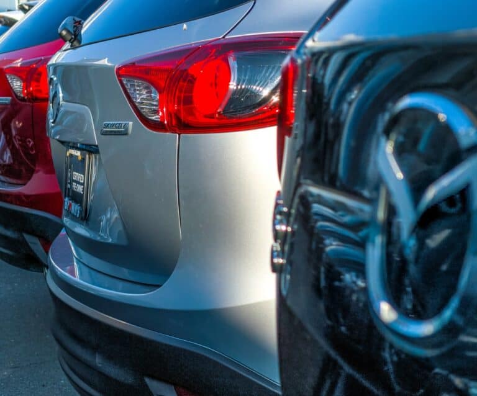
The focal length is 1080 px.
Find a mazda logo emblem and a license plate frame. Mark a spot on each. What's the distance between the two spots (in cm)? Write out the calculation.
Mazda logo emblem: at (54, 100), depth ≈ 283.4 cm
License plate frame: at (77, 182), depth ≈ 271.0 cm
Gap in the image plane ≈ 23.2 cm
Depth gap = 283.4 - 271.0 = 12.4 cm
Total distance = sqrt(gap in the image plane^2 + depth gap^2) = sqrt(23.2^2 + 12.4^2) = 26.3 cm
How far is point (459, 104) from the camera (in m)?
1.596
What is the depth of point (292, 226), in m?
1.841
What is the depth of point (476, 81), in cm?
158.6
